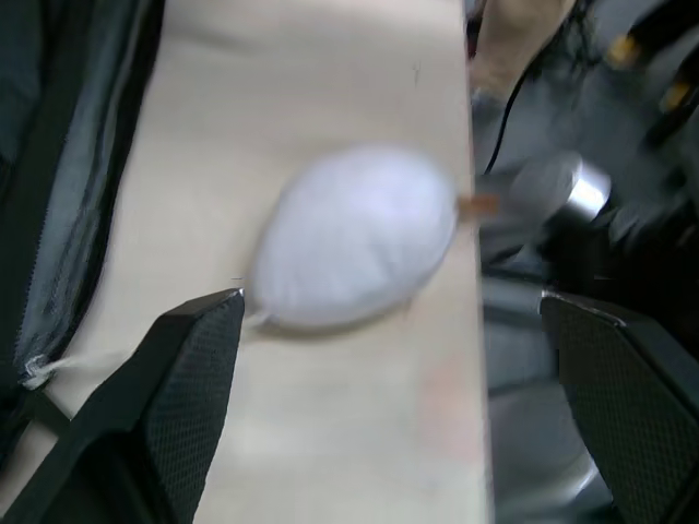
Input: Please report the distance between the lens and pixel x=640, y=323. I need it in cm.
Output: Pixel x=640, y=323 lies at roughly 7.5 cm from the camera.
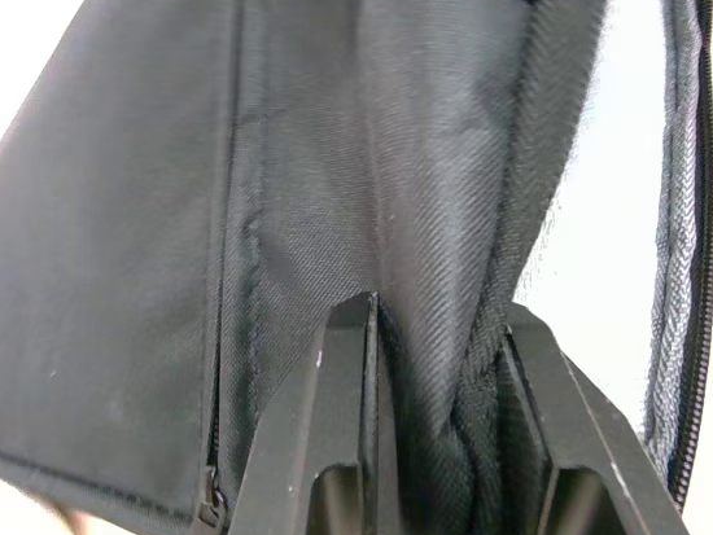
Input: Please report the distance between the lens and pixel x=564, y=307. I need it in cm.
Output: Pixel x=564, y=307 lies at roughly 9.5 cm from the camera.
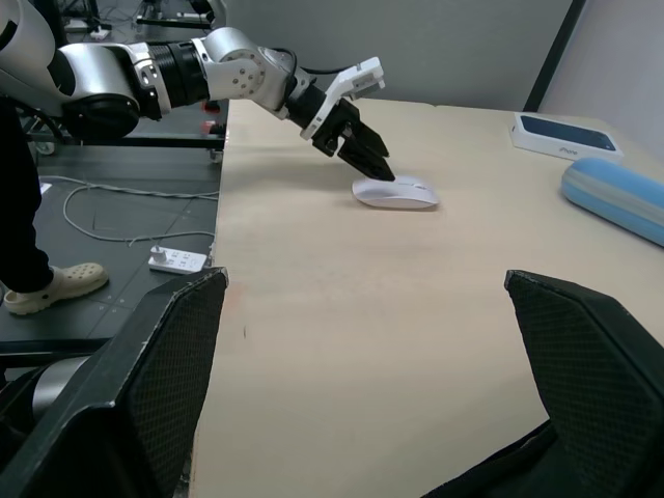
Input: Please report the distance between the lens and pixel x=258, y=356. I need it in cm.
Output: Pixel x=258, y=356 lies at roughly 29.7 cm from the camera.
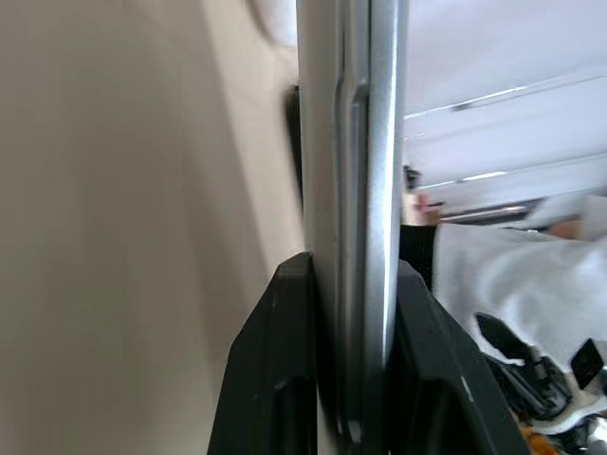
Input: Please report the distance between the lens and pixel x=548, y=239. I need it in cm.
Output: Pixel x=548, y=239 lies at roughly 81.5 cm from the camera.
